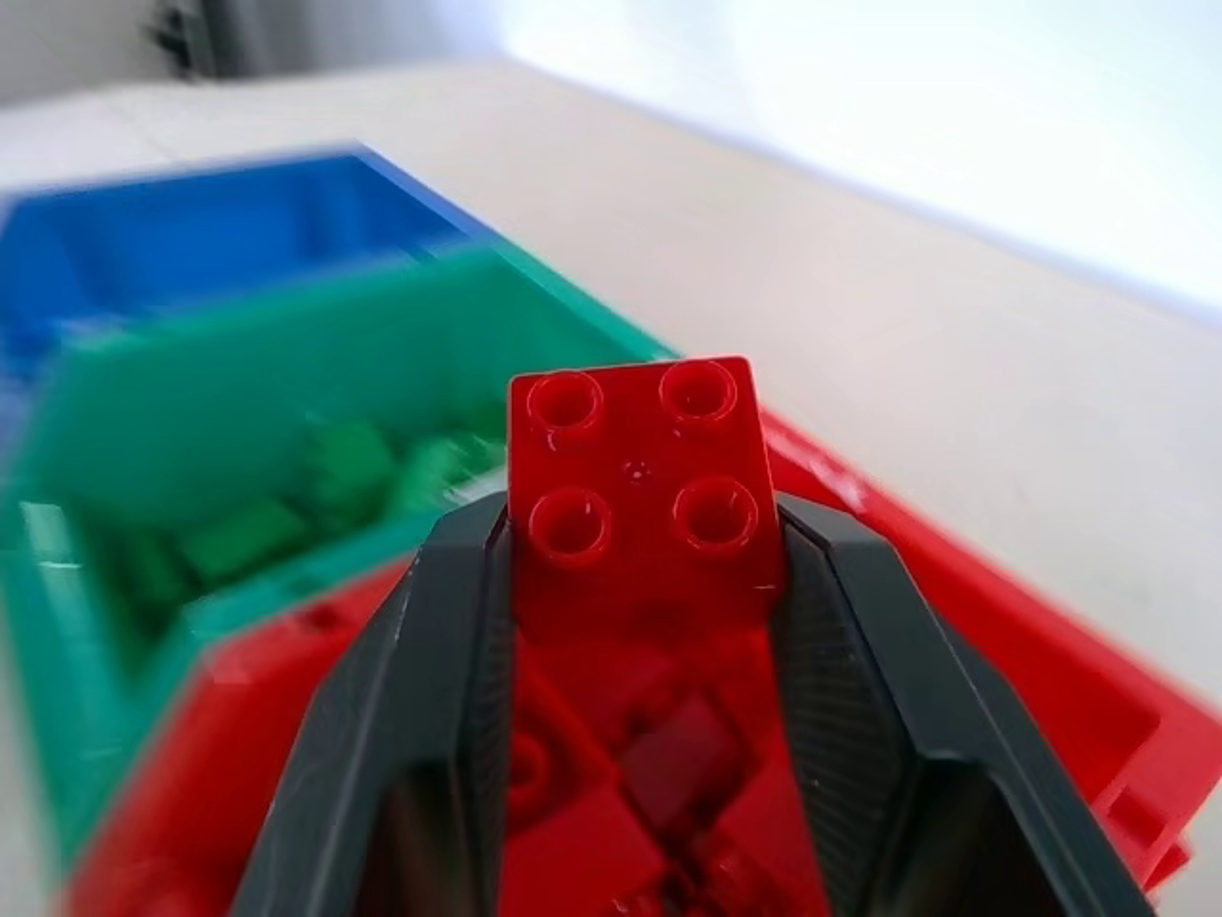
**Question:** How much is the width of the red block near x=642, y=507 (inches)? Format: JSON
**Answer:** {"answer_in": 1.2}

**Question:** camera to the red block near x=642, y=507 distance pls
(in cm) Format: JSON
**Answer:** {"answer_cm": 8.8}

